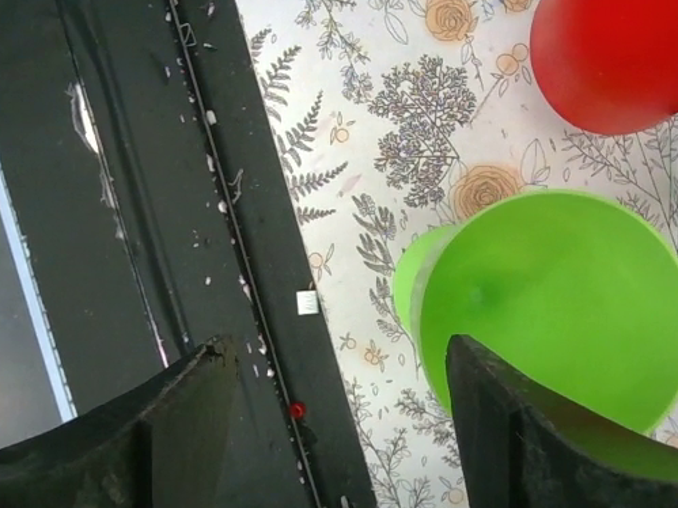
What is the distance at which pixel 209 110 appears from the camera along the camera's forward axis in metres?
0.34

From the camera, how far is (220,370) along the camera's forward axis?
0.416 feet

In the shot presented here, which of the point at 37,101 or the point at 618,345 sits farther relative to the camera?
the point at 37,101

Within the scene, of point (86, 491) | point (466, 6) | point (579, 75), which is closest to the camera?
point (86, 491)

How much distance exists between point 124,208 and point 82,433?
27.9 cm

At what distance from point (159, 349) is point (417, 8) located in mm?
246

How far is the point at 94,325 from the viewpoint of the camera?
0.34 meters

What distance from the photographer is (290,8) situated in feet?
1.12

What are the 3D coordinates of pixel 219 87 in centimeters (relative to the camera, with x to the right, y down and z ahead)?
(-6.9, -9.6, 34.4)

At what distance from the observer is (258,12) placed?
34.1 centimetres

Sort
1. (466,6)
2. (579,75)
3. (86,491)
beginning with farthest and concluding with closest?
(466,6)
(579,75)
(86,491)

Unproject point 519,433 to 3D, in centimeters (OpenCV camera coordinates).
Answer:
(2.7, 2.7, 8.6)

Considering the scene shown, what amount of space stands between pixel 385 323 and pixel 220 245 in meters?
0.11

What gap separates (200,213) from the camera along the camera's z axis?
13.48 inches

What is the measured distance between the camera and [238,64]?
344 mm

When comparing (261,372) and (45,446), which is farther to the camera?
(261,372)

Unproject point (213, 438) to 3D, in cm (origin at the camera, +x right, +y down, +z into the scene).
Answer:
(-2.6, 3.8, 11.9)

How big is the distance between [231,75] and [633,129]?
0.22 meters

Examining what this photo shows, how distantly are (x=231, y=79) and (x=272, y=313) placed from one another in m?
0.14

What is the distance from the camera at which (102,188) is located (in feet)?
1.12

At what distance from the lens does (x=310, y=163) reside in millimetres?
340

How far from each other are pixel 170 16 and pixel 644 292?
11.49 inches

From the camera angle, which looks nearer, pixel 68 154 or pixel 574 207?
pixel 574 207
